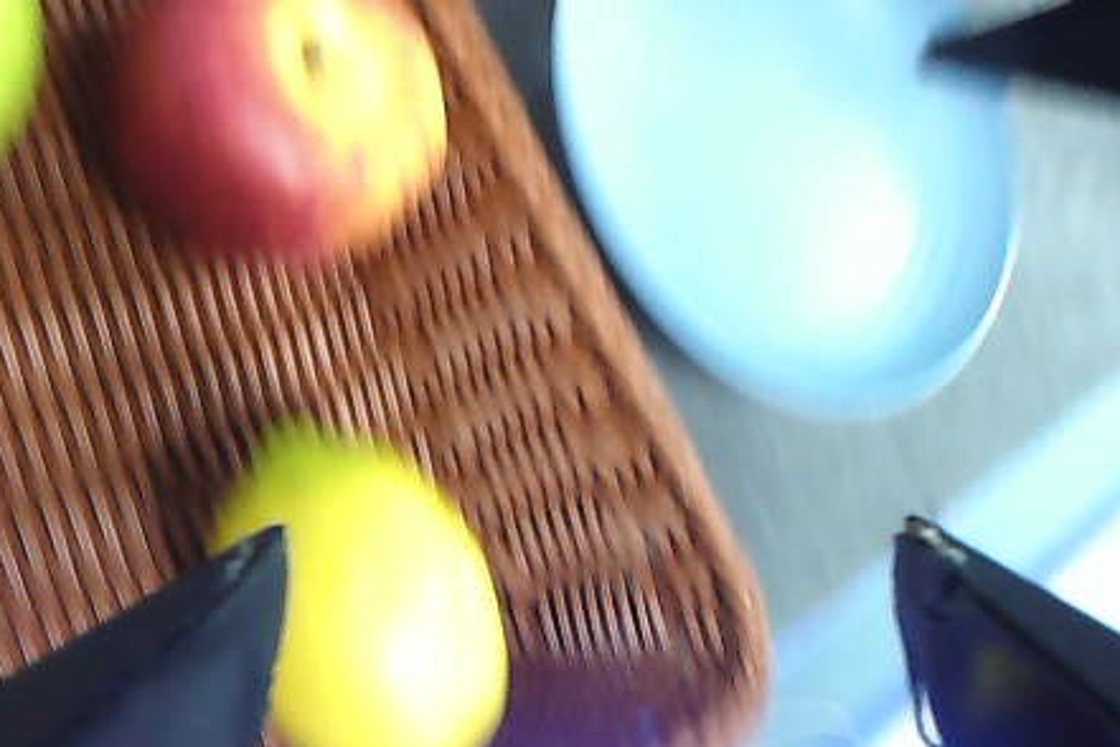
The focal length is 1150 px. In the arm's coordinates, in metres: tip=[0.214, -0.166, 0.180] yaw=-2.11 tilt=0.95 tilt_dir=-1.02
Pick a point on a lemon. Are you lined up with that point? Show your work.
Lemon: pixel (392, 656)
Where the gripper would land if lowered straight down: (192, 717)
Error right in the image ≈ 0.024 m
Error up in the image ≈ 0.007 m
Image right, in the arm's axes = (cos(yaw), sin(yaw)) = (cos(-2.11), sin(-2.11)) = (-0.513, -0.858)
Image up, in the arm's axes = (-sin(yaw), cos(yaw)) = (0.858, -0.513)
Move = error right × image right + error up × image up = 0.024 × (-0.513, -0.858) + 0.007 × (0.858, -0.513) = (-0.006, -0.024) m
Goal = tip + move = (0.214, -0.166) + (-0.006, -0.024) = (0.208, -0.190) m
Length of the move = √((-0.006)² + (-0.024)²) = 0.025 m
Lined up (within 0.02 m)? 0.025 ≥ 0.02, so no
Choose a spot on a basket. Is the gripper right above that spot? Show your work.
Basket: pixel (21, 390)
Where the gripper would land if lowered straight down: (192, 717)
Error right in the image ≈ -0.049 m
Error up in the image ≈ 0.066 m
Image right, in the arm's axes = (cos(yaw), sin(yaw)) = (cos(-2.11), sin(-2.11)) = (-0.513, -0.858)
Image up, in the arm's axes = (-sin(yaw), cos(yaw)) = (0.858, -0.513)
Move = error right × image right + error up × image up = -0.049 × (-0.513, -0.858) + 0.066 × (0.858, -0.513) = (0.082, 0.008) m
Goal = tip + move = (0.214, -0.166) + (0.082, 0.008) = (0.296, -0.158) m
Length of the move = √(0.082² + 0.008²) = 0.082 m
Lined up (within 0.02 m)? 0.082 ≥ 0.02, so no
